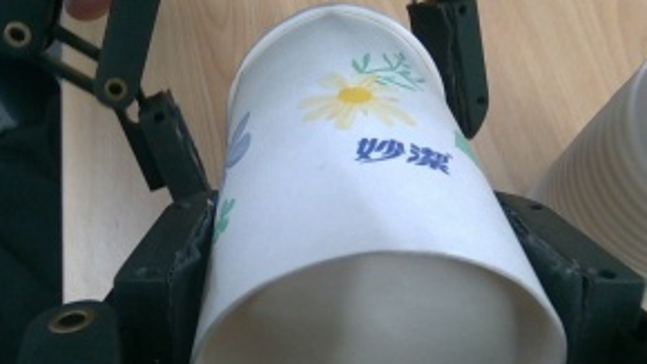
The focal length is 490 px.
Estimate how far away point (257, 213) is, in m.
0.070
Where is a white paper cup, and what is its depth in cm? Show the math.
Position in the image: (380, 351)
Endpoints: (217, 235), (514, 235)
Size in the image = 514 - 217 = 297 px
Physical size ~ 4.4 cm
Depth = focal length * physical size / size in the image = 490 * 4.4 / 297 = 7.3 cm
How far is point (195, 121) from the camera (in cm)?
27.0
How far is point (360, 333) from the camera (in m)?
0.074
